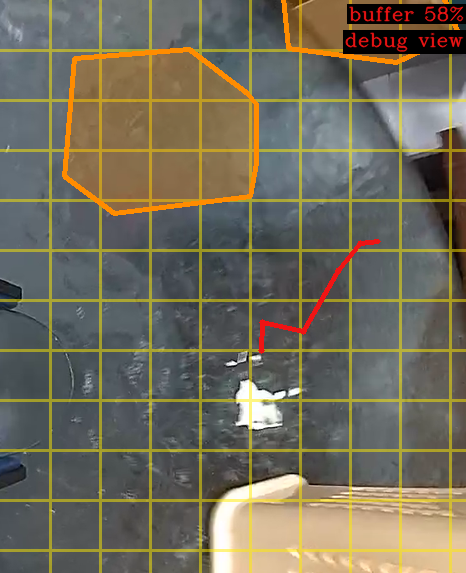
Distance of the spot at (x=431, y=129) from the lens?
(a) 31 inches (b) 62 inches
(a) 31 inches
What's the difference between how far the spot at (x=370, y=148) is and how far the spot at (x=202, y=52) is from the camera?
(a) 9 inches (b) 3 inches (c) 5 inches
(c) 5 inches
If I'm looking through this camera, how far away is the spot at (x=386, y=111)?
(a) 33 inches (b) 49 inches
(a) 33 inches
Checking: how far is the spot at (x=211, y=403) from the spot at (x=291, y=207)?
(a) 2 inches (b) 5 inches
(b) 5 inches
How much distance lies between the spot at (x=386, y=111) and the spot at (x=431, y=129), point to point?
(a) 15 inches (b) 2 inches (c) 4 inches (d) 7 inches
(c) 4 inches
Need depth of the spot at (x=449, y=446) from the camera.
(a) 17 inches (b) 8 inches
(a) 17 inches
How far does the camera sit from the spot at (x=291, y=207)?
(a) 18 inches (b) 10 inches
(b) 10 inches
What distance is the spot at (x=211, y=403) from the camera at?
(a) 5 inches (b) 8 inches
(b) 8 inches
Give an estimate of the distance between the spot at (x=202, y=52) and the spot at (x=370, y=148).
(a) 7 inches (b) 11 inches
(a) 7 inches
